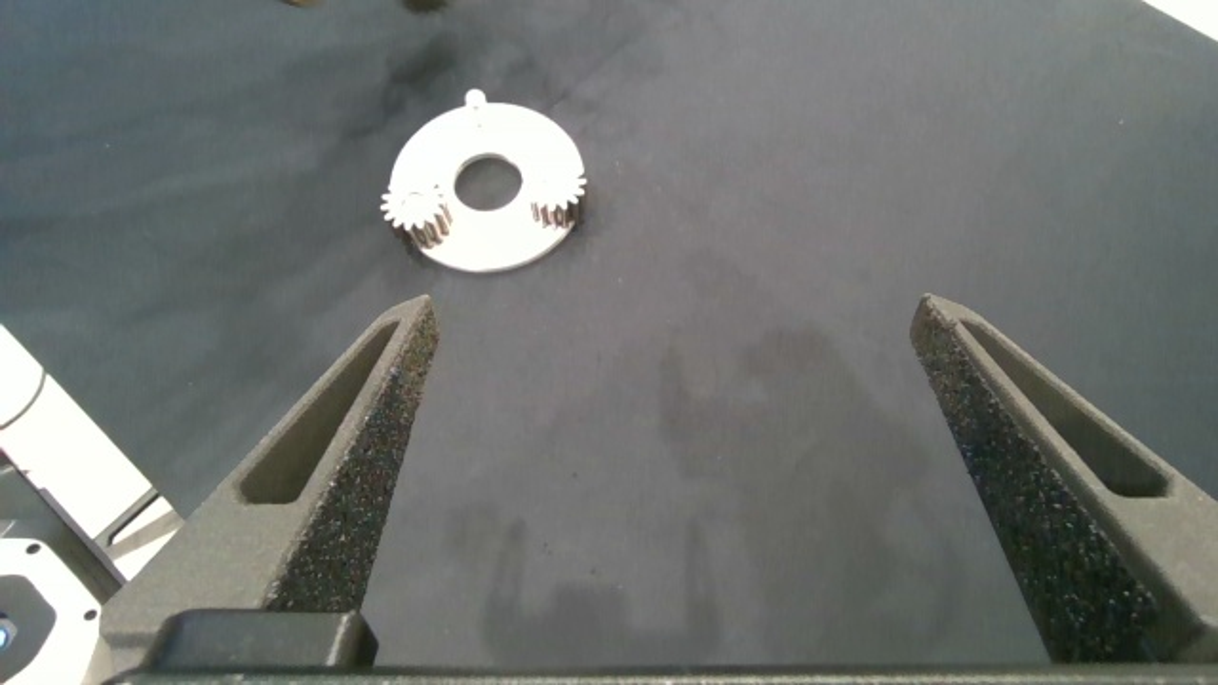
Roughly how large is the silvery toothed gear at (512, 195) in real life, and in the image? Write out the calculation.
Physical size ≈ 13.9 cm
Edges: (400, 155), (577, 219)
Size in the image = √((577 − 400)² + (219 − 155)²) = 188 px
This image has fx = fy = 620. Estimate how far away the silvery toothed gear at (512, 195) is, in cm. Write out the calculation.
Distance = focal length × physical size ÷ size in the image = 620 × 13.9 ÷ 188 = 45.8 cm
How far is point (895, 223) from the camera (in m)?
0.446
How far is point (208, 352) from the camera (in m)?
0.405
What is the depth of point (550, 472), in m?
0.382
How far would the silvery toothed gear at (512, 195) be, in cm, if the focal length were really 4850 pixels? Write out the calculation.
Distance = focal length × physical size ÷ size in the image = 4850 × 13.9 ÷ 188 = 358.6 cm
